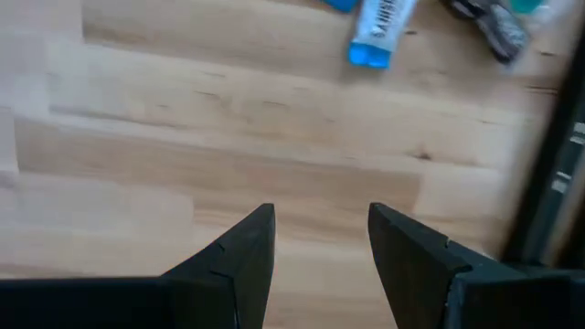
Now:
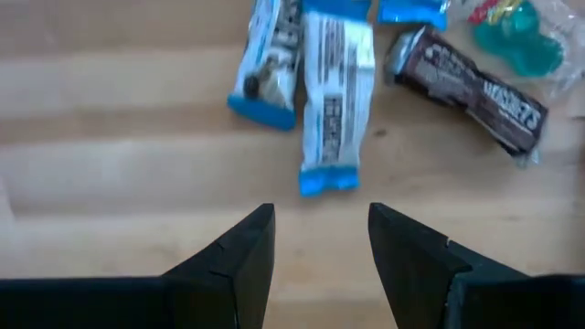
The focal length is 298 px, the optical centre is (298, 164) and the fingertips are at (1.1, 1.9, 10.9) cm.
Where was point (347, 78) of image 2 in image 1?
out of view
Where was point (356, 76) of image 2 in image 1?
out of view
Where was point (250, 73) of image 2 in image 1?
out of view
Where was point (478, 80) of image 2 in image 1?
[490, 0]
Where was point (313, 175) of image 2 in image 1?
[360, 47]
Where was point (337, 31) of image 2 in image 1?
out of view
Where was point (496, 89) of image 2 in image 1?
[501, 9]
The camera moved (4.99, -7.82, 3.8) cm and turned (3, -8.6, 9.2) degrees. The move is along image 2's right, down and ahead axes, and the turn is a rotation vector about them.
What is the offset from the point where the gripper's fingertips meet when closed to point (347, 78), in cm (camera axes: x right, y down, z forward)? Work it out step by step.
Same point in image 1: out of view, so can't triangulate
Depth ≈ 13.5 cm
Right of the camera = (x − centre x) × depth / focal length = (347 − 298) × 13.5 / 298 = 2.2 cm
Down from the camera = (y − centre y) × depth / focal length = (78 − 164) × 13.5 / 298 = -3.9 cm
From the fingertips = (right, down, depth) − fingertips = (2.2, -3.9, 13.5) − (1.1, 1.9, 10.9) = (1.1, -5.8, 2.6) cm
Is that point where the fingertips would close? no
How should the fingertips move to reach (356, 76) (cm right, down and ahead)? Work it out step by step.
Same point in image 1: out of view, so can't triangulate
Depth ≈ 13.4 cm
Right of the camera = (x − centre x) × depth / focal length = (356 − 298) × 13.4 / 298 = 2.6 cm
Down from the camera = (y − centre y) × depth / focal length = (76 − 164) × 13.4 / 298 = -4.0 cm
From the fingertips = (right, down, depth) − fingertips = (2.6, -4.0, 13.4) − (1.1, 1.9, 10.9) = (1.5, -5.9, 2.5) cm
Is that point where the fingertips would close? no
